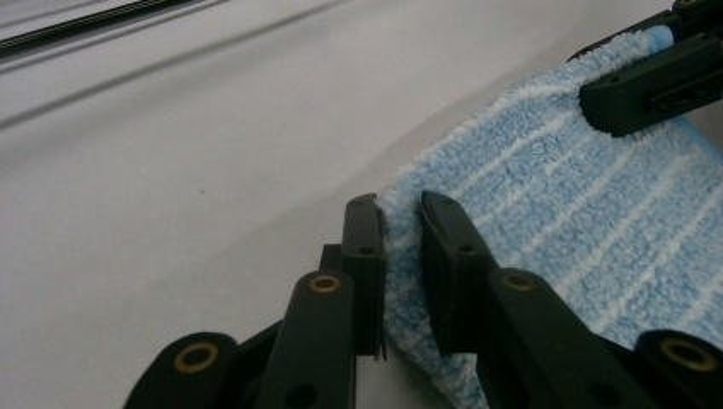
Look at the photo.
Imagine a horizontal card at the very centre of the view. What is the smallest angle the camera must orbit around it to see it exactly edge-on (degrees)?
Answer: ~62 degrees
